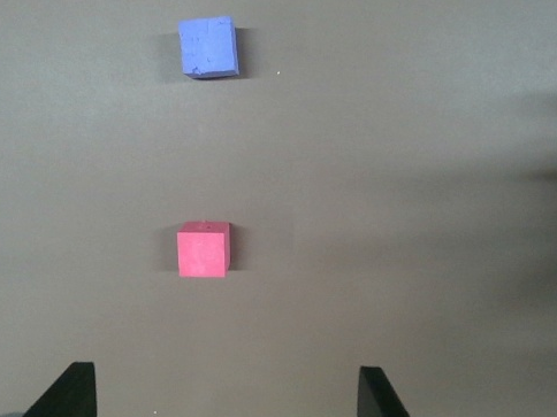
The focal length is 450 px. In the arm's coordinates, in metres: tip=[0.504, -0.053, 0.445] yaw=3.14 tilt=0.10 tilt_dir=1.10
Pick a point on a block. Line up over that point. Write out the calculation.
Block: pixel (207, 37)
Going straight down, the gripper lands at: (263, 209)
Offset right in the picture: about -0.058 m
Offset up in the picture: about 0.210 m
Picture right, in the arm's axes = (cos(yaw), sin(yaw)) = (cos(3.14), sin(3.14)) = (-1.000, 0.002)
Picture up, in the arm's axes = (-sin(yaw), cos(yaw)) = (-0.002, -1.000)
Move = offset right * picture right + offset up * picture up = -0.058 * (-1.000, 0.002) + 0.210 * (-0.002, -1.000) = (0.058, -0.210) m
New position = tip + move = (0.504, -0.053) + (0.058, -0.210) = (0.562, -0.263) m
Distance to move = sqrt(0.058^2 + (-0.210)^2) = 0.218 m
Lined up before moving (within 0.02 m)? 0.218 >= 0.02, so no
